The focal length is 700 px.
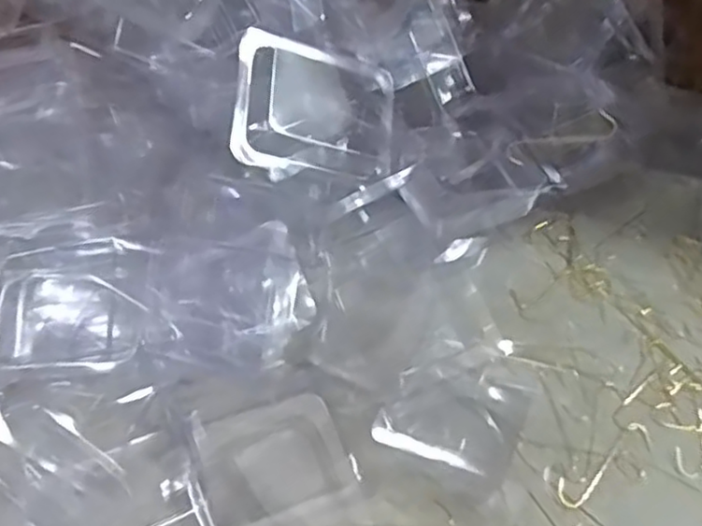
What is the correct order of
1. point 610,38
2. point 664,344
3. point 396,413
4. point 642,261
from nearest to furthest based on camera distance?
point 396,413, point 664,344, point 642,261, point 610,38

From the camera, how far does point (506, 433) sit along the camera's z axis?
0.357 meters

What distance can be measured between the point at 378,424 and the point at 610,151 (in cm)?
27.3

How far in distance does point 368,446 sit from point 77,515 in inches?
5.59

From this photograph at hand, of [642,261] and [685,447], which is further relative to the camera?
[642,261]

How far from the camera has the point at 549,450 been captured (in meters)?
0.352

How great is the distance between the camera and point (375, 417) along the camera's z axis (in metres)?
0.360

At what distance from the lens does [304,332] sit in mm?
389

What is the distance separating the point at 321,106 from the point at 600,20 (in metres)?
0.240

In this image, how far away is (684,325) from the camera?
410 mm

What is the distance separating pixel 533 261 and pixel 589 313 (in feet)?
0.160

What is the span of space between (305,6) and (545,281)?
0.217 metres

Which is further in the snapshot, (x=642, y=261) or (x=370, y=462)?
(x=642, y=261)

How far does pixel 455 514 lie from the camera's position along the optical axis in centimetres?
33.1

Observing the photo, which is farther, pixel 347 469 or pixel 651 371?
pixel 651 371

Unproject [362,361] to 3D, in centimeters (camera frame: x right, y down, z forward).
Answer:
(0.6, 5.4, 38.4)

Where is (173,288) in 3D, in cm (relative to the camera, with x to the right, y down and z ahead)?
(-9.9, 1.4, 38.5)

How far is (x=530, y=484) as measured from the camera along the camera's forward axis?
13.38 inches

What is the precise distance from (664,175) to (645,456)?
0.733 feet

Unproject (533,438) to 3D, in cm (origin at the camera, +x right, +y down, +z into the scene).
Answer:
(9.1, 8.8, 35.5)

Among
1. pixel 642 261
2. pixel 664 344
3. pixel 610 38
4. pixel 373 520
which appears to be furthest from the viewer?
pixel 610 38

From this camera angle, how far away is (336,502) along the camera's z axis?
0.332 metres

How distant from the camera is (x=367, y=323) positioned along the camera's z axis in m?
0.400
